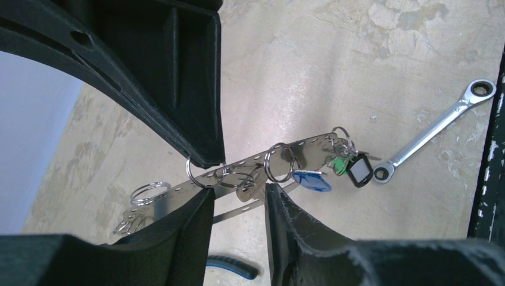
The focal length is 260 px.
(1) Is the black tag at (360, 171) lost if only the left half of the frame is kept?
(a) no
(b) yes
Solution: b
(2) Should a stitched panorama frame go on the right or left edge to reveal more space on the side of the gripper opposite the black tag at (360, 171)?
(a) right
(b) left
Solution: b
